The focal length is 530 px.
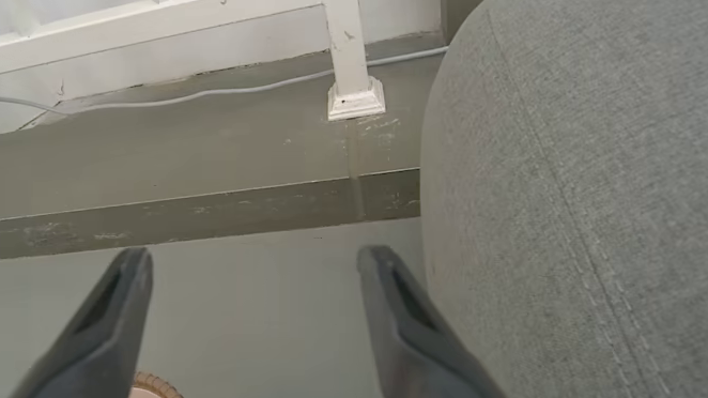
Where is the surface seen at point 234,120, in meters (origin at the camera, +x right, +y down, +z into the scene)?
(-0.169, -0.114, 0.741)

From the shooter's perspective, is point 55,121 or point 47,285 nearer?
point 47,285

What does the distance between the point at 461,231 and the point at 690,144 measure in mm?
96

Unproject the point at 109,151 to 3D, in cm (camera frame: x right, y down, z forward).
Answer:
(-36.1, -7.3, 73.3)

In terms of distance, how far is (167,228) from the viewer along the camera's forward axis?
2.141 feet

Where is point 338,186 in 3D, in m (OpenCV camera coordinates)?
(-0.018, -0.014, 0.619)

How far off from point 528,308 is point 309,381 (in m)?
0.349

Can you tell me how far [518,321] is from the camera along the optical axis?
0.198m

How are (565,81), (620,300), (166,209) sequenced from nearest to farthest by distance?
(620,300) < (565,81) < (166,209)

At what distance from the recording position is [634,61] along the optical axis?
0.748ft

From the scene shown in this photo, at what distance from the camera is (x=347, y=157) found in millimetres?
633

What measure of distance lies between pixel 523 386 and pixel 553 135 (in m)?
0.099

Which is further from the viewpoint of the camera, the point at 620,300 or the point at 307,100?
the point at 307,100

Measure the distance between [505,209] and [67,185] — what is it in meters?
0.648

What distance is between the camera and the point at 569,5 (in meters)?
0.276

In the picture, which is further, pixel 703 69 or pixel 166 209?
pixel 166 209

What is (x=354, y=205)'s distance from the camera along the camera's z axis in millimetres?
635

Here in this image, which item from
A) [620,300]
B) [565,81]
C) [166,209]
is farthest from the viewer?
[166,209]

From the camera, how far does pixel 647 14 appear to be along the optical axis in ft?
0.808

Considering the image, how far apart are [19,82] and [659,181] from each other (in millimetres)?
946

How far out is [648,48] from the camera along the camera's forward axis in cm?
23.0

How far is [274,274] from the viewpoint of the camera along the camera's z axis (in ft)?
1.988
